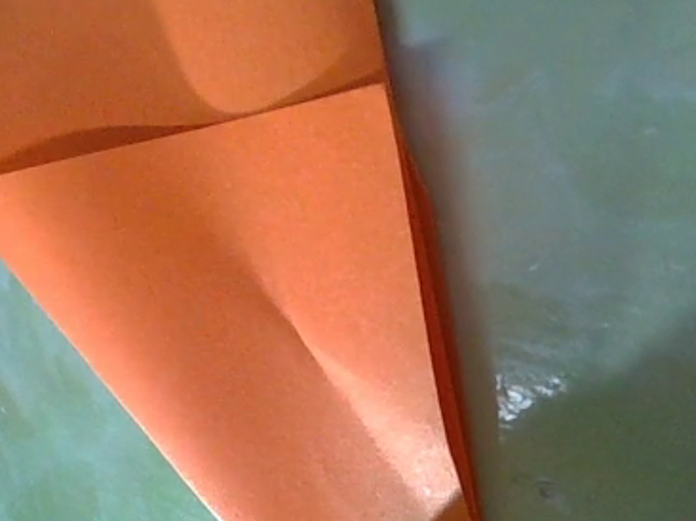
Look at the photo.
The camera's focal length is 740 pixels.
Question: How far does pixel [594, 358] lie from the point of view of this shot (centimeters)? Format: JSON
Answer: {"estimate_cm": 6.3}

Question: Is pixel [392, 324] less than 4.6 centimeters away from where the picture was taken? Format: JSON
Answer: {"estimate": false}

Question: I'd like the distance from the camera to pixel [480, 84]. Use centimeters. Format: JSON
Answer: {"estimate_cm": 6.5}

Question: At what distance from the camera does pixel [666, 514] appear (centimeters)? Format: JSON
Answer: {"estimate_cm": 6.1}

Question: what is distance of pixel [348, 367] to the camera
Use centimeters. Format: JSON
Answer: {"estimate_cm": 8.2}

Question: Could you estimate how far pixel [563, 510] is from the camera (centimeters)? Format: JSON
Answer: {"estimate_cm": 6.8}

Question: How far is pixel [594, 358] away from pixel [392, 324] (centimeters)? Format: JSON
Answer: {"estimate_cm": 2.1}

